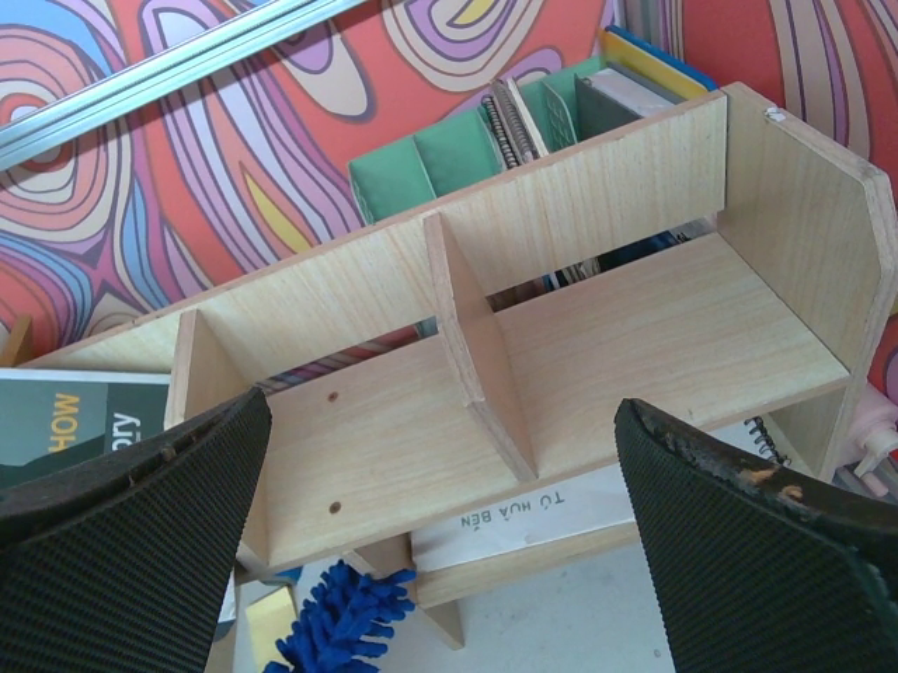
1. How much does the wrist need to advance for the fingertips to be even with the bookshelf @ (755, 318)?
6.1 in.
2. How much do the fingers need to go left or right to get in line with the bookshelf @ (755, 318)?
7.7 in right.
